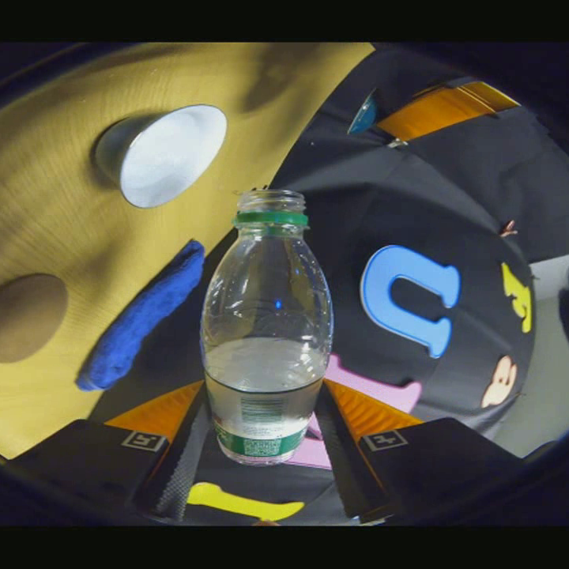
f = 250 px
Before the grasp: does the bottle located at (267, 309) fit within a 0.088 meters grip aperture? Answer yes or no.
yes
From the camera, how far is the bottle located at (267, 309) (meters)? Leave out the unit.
0.099
